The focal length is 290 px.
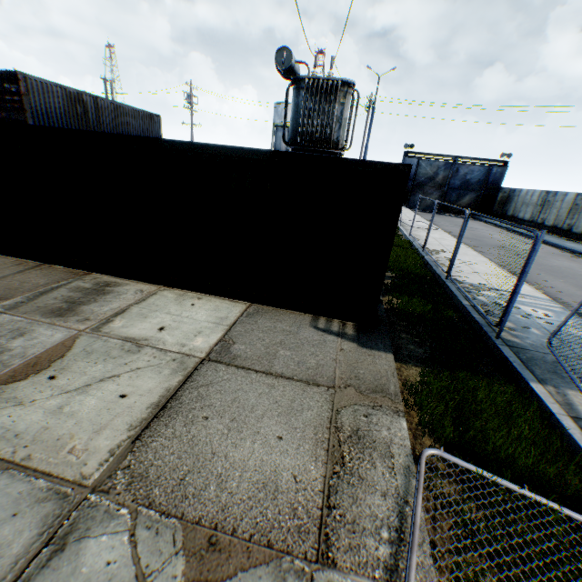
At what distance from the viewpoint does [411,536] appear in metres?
2.37

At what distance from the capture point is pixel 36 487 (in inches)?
98.0

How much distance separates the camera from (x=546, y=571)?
7.73 feet

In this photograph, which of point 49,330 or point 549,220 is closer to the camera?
point 49,330

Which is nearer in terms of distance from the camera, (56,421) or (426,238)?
(56,421)

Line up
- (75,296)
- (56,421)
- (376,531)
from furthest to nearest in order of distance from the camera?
(75,296) > (56,421) > (376,531)

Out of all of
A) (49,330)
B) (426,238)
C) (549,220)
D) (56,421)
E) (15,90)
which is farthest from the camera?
(549,220)

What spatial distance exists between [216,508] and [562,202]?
3299 cm

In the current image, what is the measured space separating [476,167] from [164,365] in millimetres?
39617

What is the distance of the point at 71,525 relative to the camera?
227 cm

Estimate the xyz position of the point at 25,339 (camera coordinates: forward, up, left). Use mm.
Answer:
(4312, -721, 3942)

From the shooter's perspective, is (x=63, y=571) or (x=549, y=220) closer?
(x=63, y=571)

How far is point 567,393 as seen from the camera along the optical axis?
4508 mm

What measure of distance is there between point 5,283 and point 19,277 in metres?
0.32

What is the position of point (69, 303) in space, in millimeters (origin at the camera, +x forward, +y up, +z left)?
(5438, -229, 4138)

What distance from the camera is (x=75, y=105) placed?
1867cm

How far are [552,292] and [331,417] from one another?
424 inches

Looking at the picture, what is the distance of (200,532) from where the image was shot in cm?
232

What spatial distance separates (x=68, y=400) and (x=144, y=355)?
105 cm

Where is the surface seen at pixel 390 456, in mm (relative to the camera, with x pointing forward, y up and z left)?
(3137, -1789, -1073)

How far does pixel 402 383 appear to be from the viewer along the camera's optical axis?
4590 mm

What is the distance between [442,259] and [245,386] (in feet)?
35.5

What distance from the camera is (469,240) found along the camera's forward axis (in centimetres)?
1838
